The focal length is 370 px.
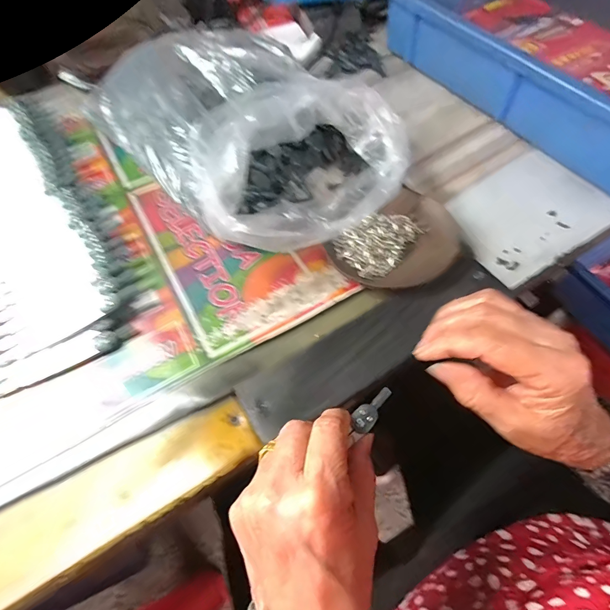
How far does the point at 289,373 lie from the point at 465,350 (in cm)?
12.6

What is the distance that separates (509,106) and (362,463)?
0.402m

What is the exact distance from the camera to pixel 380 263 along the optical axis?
12.35 inches

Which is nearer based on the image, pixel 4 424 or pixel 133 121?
pixel 4 424

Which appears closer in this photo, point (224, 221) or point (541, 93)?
point (224, 221)

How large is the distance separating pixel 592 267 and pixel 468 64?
32.7cm

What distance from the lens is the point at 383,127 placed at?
1.195ft

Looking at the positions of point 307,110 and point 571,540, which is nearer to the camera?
point 571,540

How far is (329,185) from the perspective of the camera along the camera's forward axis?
377mm

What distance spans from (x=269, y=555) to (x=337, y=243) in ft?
0.778

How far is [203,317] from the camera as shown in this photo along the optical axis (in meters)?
0.310

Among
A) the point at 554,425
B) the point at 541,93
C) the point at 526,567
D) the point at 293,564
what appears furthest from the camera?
the point at 541,93

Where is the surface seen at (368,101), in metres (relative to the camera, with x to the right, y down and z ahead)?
(0.062, -0.198, 0.362)

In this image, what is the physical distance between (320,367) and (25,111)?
1.513ft

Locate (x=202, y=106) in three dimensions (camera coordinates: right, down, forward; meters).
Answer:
(-0.094, -0.183, 0.342)

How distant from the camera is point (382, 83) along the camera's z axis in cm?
47.6

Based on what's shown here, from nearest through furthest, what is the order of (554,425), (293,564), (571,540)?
1. (293,564)
2. (554,425)
3. (571,540)

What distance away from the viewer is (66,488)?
0.821 feet

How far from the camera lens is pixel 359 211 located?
0.327 metres

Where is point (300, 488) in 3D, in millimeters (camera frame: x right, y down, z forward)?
(-2, 84, 169)

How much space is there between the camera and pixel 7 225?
0.363 meters

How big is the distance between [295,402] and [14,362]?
225mm

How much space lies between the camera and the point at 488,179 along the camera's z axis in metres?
0.380
